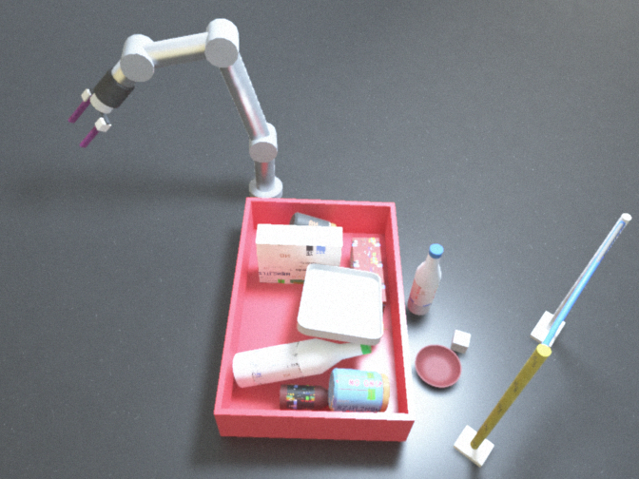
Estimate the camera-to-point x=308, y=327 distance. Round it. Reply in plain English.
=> I'd say 110 cm.
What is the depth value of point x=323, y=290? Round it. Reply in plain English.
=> Close to 125 cm.
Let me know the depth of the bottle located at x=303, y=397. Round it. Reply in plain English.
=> Approximately 115 cm.
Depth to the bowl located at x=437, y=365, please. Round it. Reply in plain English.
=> Close to 127 cm.
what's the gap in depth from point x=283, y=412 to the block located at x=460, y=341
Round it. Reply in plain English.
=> The gap is 21 cm.
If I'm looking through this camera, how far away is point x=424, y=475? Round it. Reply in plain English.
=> I'd estimate 111 cm.
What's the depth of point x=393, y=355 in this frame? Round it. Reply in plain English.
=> Looks like 128 cm.
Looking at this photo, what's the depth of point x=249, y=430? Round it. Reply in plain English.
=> Estimated at 112 cm.
